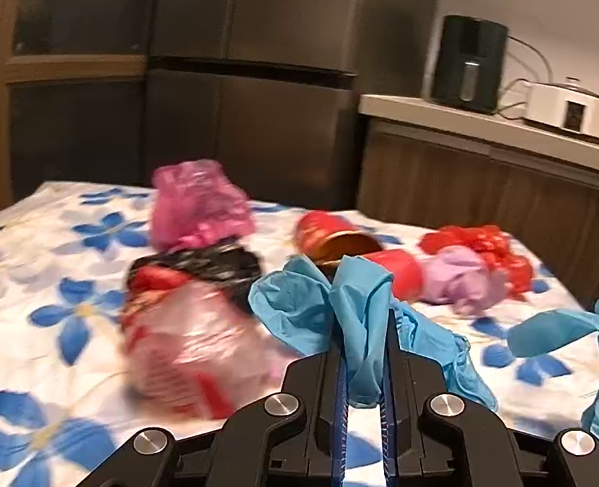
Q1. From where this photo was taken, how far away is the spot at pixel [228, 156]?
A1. 115.2cm

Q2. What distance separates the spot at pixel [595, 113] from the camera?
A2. 93.7cm

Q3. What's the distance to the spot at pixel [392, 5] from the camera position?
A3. 101.5cm

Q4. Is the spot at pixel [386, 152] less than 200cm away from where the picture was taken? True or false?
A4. true

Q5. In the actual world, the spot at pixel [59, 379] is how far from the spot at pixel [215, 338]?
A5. 11.6cm

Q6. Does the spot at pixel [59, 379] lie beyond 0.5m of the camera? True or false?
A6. false

